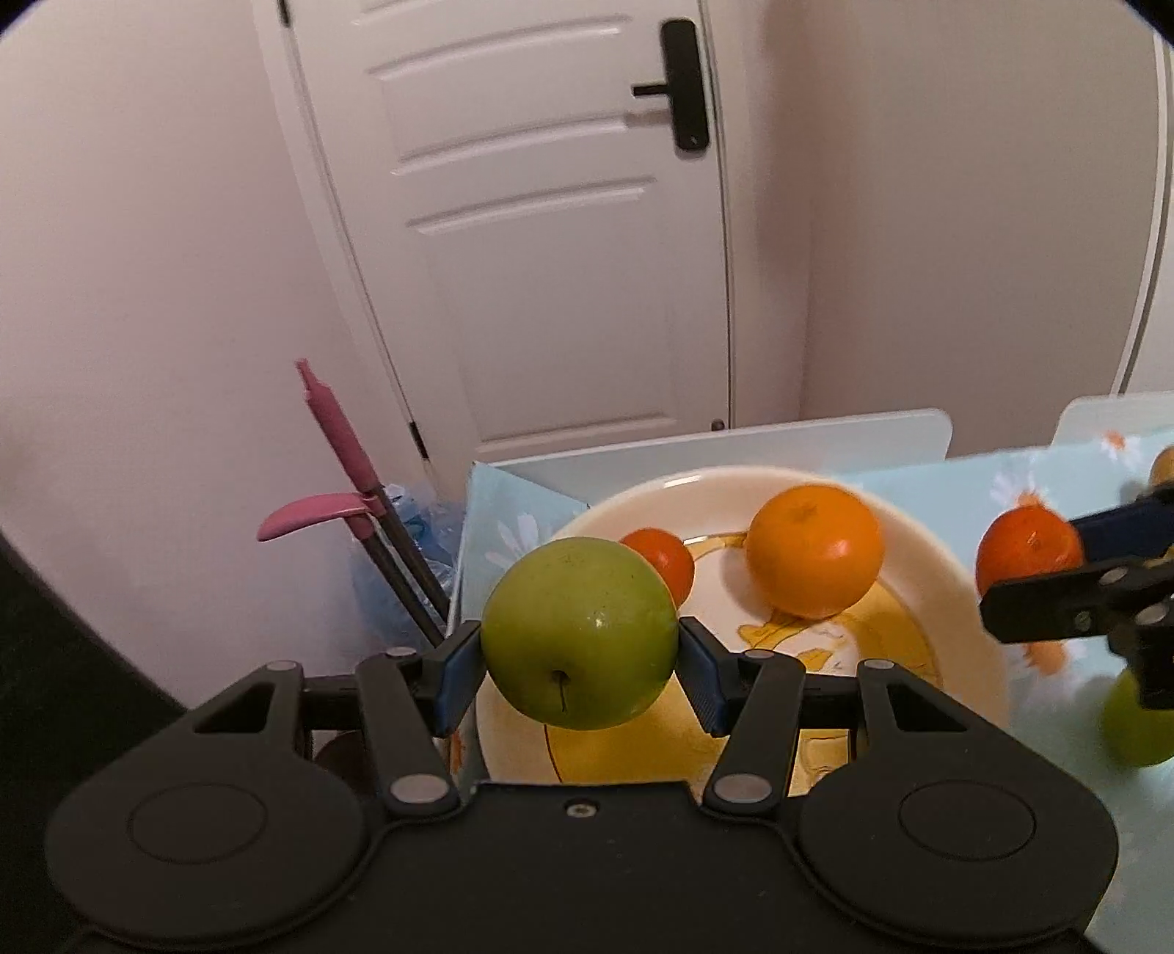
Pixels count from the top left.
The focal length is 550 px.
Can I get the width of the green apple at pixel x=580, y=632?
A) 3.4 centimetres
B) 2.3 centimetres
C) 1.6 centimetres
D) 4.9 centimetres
D)
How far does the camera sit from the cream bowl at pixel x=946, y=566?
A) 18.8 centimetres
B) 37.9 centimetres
A)
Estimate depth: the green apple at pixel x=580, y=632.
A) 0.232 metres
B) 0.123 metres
B)
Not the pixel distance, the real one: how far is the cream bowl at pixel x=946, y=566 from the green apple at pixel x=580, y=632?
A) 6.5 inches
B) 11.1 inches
A)
